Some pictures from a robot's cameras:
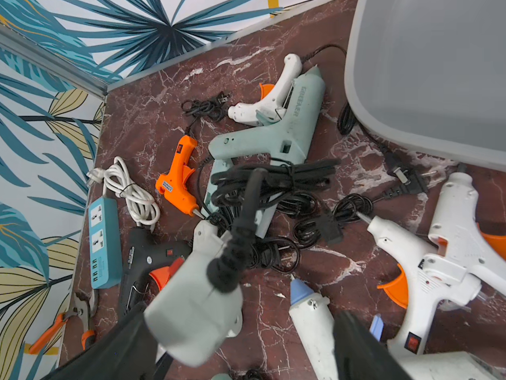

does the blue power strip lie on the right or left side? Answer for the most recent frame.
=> left
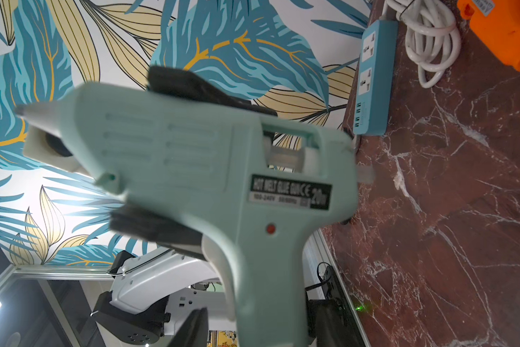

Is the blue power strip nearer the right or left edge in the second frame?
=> right
